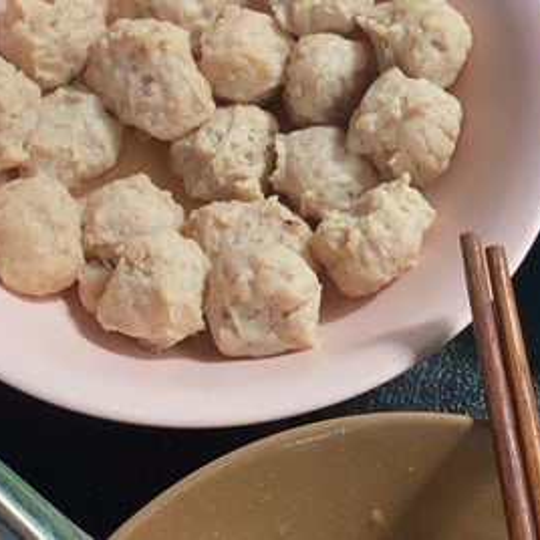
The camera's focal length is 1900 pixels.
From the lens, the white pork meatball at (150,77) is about 52.1 cm away.
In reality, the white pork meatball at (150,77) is 3.0 cm wide.
